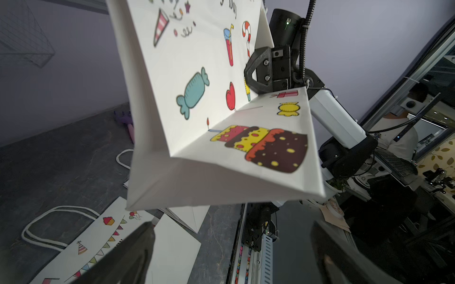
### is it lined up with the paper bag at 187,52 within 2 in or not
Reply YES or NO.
NO

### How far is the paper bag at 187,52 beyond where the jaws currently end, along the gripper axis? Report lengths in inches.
1.7

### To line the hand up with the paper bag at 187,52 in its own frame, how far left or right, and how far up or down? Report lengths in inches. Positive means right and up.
-1.0, 3.5

